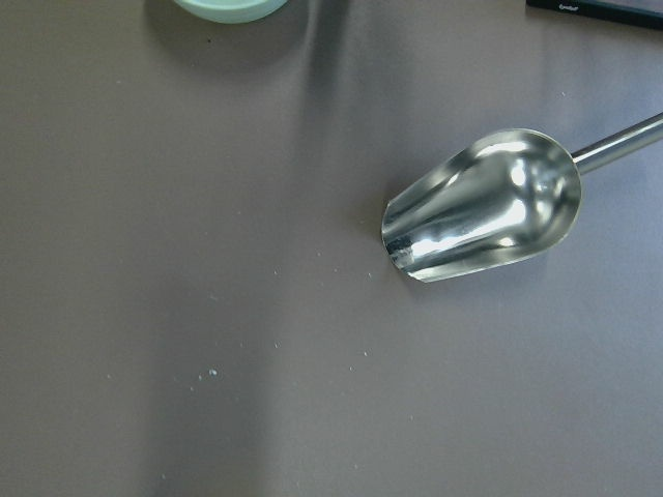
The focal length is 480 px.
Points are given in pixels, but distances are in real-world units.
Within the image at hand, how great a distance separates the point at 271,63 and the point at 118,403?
0.968ft

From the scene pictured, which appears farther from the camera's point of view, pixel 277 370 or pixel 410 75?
pixel 410 75

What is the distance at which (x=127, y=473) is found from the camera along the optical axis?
1.183 ft

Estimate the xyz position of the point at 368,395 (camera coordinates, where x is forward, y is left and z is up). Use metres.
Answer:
(0.374, -0.028, -0.116)

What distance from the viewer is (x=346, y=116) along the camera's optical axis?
1.292ft

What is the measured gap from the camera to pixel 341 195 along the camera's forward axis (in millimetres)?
388

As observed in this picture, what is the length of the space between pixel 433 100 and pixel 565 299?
0.639 feet

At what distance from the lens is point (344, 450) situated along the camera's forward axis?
0.369 metres

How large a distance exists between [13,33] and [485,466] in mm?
513

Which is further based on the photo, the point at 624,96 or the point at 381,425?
the point at 624,96

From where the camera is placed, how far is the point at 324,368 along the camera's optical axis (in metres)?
0.374

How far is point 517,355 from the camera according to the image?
1.252ft

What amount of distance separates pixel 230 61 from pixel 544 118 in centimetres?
26.5

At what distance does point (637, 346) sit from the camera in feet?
1.266

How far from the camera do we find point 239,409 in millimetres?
369

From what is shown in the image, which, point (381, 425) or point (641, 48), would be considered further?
point (641, 48)

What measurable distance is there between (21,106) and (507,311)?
423 mm

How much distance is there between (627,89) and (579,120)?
51 millimetres

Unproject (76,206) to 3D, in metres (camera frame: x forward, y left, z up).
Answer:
(0.377, 0.202, 0.032)

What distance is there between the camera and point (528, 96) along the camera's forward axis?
0.402 metres

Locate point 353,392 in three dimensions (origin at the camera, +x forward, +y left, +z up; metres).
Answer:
(0.373, -0.016, -0.114)
